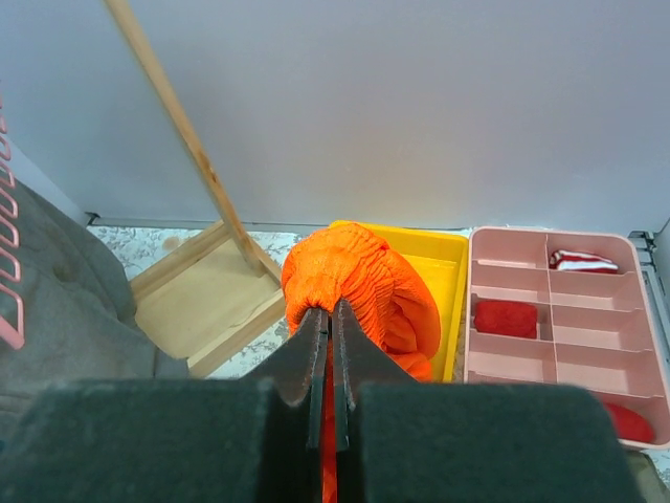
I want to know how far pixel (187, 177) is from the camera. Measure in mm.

I'd estimate 808 millimeters.

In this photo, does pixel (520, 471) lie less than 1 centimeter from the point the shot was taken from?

no

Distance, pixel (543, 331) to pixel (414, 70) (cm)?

~41 centimeters

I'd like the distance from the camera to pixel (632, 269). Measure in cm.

Around 59 centimeters.

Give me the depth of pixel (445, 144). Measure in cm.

64 centimeters, roughly.

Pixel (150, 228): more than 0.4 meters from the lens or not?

yes

